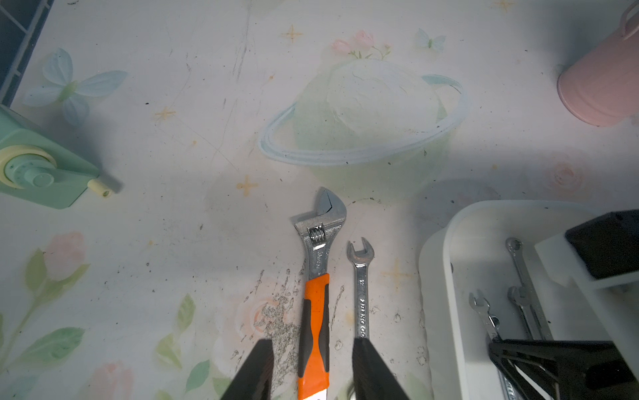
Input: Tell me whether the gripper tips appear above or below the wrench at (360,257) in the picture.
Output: Below.
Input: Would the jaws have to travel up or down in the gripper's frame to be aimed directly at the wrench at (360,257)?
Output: Down.
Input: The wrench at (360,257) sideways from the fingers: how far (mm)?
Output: 49 mm right.
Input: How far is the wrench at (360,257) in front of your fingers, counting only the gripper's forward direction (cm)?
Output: 12.4 cm.
